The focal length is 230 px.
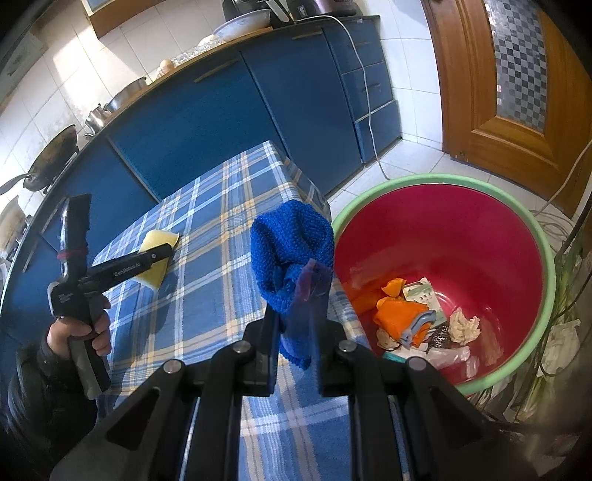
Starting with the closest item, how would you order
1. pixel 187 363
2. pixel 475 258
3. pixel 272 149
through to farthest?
pixel 187 363 → pixel 475 258 → pixel 272 149

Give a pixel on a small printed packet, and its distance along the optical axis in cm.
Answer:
(424, 293), 36.0 cm

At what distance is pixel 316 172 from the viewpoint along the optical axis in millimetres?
942

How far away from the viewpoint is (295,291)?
0.102 m

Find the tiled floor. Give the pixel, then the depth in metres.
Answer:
(418, 158), 1.038 metres

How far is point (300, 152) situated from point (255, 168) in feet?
1.839

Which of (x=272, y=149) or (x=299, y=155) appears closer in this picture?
(x=272, y=149)

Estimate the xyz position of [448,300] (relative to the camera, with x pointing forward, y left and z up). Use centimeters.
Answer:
(33.8, -28.7, -10.3)

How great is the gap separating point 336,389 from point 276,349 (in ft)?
0.101

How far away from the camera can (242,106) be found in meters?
0.615

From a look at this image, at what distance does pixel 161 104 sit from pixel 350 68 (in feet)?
2.542

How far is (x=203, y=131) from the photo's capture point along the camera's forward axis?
587mm

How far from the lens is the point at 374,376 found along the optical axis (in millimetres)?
61

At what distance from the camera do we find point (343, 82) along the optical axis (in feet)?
2.532

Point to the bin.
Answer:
(536, 236)

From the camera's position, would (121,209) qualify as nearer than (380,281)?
No

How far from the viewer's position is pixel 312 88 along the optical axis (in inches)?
28.18

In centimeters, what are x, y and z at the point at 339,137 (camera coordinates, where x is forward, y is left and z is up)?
(91.8, -20.8, 47.9)

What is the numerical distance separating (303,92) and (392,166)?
2.056 feet

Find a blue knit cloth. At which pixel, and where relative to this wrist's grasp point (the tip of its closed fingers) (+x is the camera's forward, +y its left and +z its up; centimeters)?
(291,255), offset (-1.4, 0.2, 3.1)

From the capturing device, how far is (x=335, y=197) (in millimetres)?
1071
